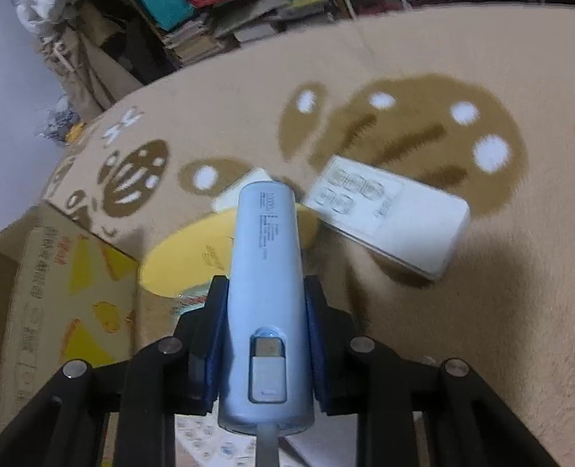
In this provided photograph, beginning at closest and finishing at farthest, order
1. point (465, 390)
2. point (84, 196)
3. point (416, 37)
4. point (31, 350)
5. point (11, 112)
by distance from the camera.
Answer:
point (465, 390)
point (31, 350)
point (416, 37)
point (84, 196)
point (11, 112)

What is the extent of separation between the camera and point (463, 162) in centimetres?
18.7

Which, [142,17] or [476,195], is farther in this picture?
[142,17]

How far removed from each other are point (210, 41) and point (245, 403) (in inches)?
47.11

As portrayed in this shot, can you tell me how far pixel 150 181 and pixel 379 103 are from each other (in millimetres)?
250

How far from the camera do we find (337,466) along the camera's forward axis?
0.120m

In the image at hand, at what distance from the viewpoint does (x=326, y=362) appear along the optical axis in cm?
7.9

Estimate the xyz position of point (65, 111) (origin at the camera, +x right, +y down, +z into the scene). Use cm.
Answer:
(-94.0, -50.0, 103.5)

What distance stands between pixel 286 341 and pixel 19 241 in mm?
278

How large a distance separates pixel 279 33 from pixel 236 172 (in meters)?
0.952

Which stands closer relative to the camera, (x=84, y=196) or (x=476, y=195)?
(x=476, y=195)

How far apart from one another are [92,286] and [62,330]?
49mm

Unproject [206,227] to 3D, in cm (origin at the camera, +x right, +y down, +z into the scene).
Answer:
(-5.5, -0.3, 21.2)

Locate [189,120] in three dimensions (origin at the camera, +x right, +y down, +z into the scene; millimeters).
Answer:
(-120, -138, 360)

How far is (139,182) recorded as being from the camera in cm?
33.3

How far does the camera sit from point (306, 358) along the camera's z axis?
0.305ft

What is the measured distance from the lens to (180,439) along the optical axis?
158mm

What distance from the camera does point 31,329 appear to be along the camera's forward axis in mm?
143

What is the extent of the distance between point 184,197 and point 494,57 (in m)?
0.326

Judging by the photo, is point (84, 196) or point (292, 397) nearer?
point (292, 397)

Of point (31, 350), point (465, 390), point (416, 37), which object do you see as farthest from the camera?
point (416, 37)

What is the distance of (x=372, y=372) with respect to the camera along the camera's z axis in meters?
0.071

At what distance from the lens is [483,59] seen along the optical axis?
21.8 cm
